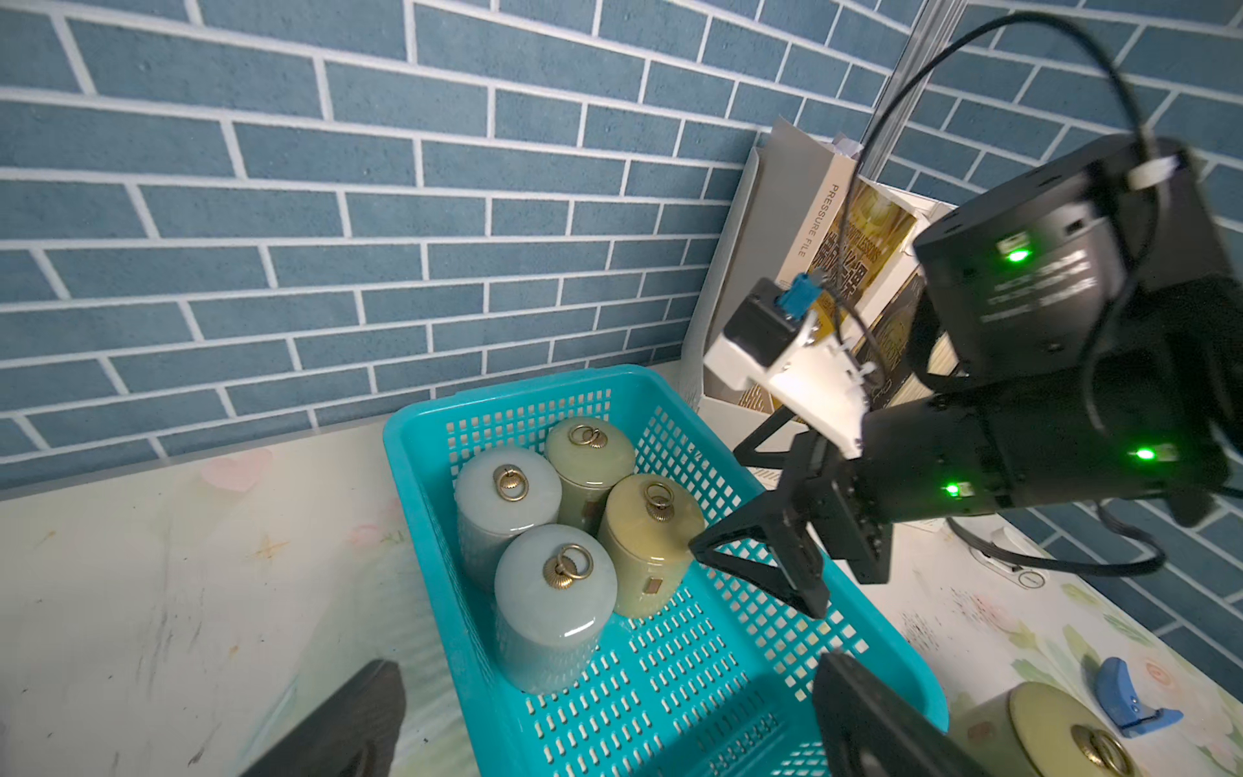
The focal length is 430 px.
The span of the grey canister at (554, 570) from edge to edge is 7.2 centimeters.
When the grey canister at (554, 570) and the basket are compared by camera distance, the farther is the basket.
